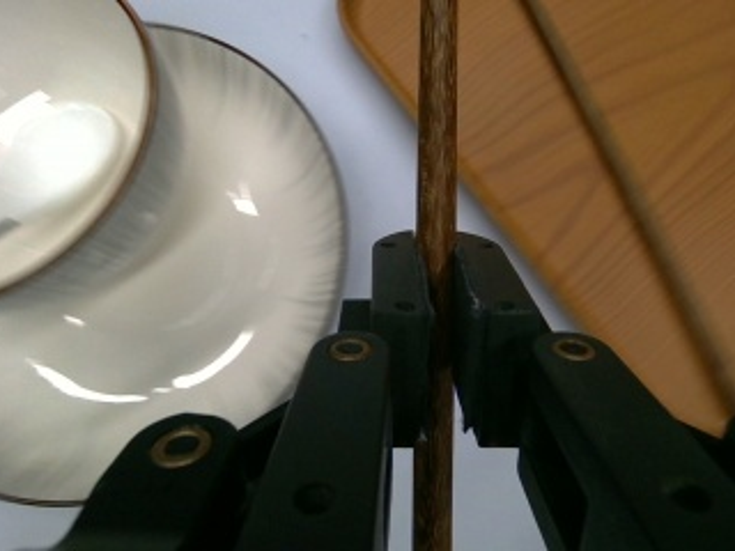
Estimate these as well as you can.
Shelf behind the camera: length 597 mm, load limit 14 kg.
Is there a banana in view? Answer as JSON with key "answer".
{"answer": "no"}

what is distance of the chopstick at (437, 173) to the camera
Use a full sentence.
From the viewpoint of this photo, the chopstick at (437, 173) is 93 mm away.

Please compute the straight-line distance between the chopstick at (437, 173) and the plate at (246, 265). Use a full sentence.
In the real scene, the chopstick at (437, 173) and the plate at (246, 265) are separated by 129 mm, point to point.

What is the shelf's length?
597 mm

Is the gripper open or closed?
The gripper is closed around a brown stick.

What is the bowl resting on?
The bowl is resting on a plate.

